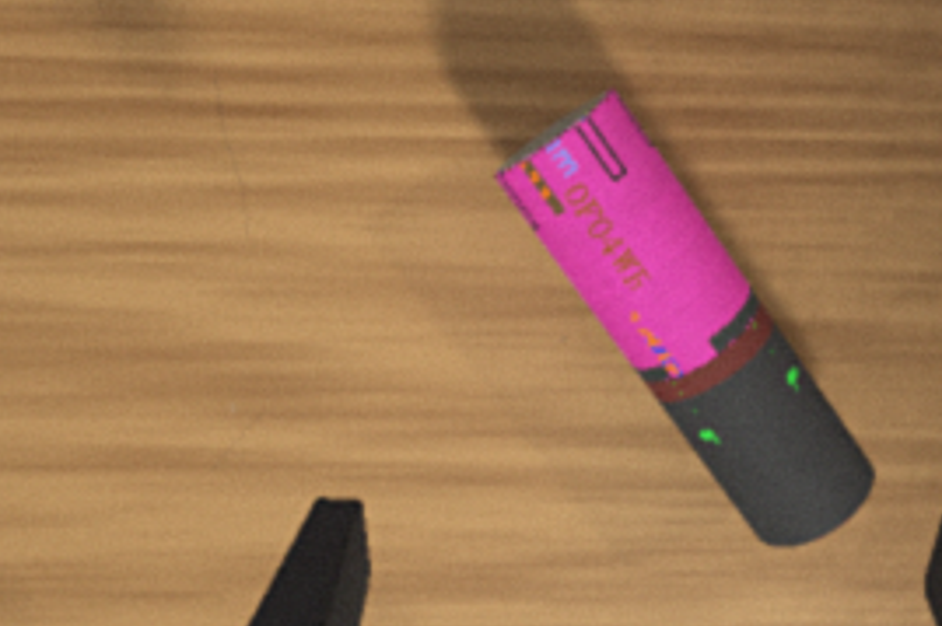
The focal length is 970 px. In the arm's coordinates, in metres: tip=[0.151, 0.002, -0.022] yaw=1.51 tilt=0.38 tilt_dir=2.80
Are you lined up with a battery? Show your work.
Battery: pixel (688, 323)
Going straight down, the gripper lands at: (588, 403)
Gap right in the image ≈ 0.010 m
Gap up in the image ≈ 0.018 m
Image right, in the arm's axes = (cos(yaw), sin(yaw)) = (cos(1.51), sin(1.51)) = (0.061, 0.998)
Image up, in the arm's axes = (-sin(yaw), cos(yaw)) = (-0.998, 0.061)
Move = gap right × image right + gap up × image up = 0.010 × (0.061, 0.998) + 0.018 × (-0.998, 0.061) = (-0.017, 0.011) m
Goal = tip + move = (0.151, 0.002) + (-0.017, 0.011) = (0.134, 0.013) m
Length of the move = √((-0.017)² + 0.011²) = 0.02025 m
Lined up (within 0.02 m)? 0.02025 ≥ 0.02, so no
